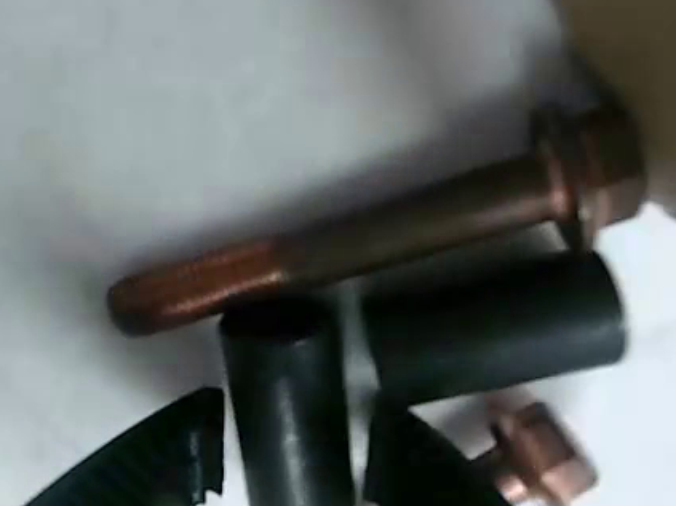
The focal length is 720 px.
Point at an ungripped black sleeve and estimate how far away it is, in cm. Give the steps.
Pixel: (286, 363)
Opposite edges: (236, 424), (347, 407)
Size in the image = sqrt((347 - 236)^2 + (424 - 407)^2) = 112 px
True size: about 1.7 cm
Distance = focal length * true size / size in the image = 720 * 1.7 / 112 = 10.9 cm
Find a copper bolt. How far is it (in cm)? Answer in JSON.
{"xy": [382, 235], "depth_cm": 10.2}
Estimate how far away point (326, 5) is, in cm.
9.8
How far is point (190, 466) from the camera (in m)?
0.12
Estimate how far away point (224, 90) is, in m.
0.10
